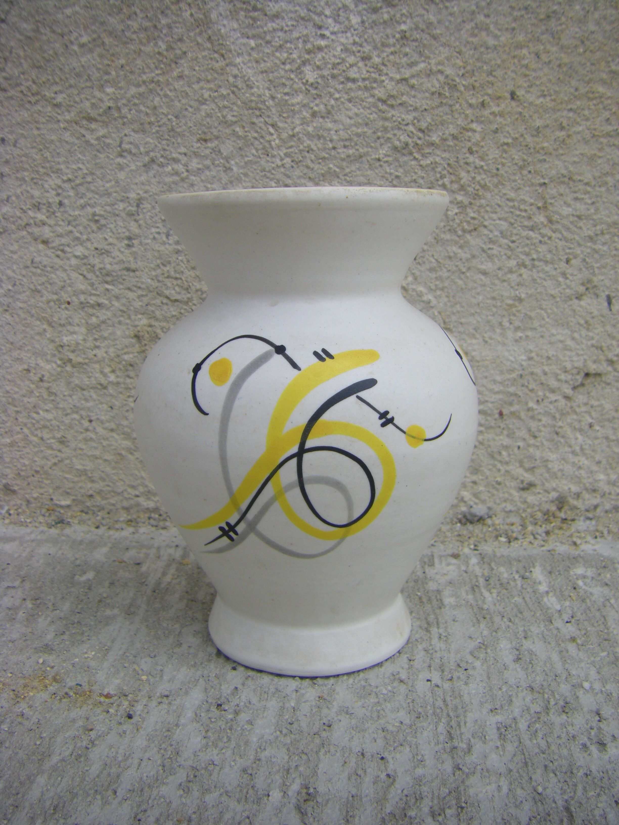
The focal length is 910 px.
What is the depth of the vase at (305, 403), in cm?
38.9
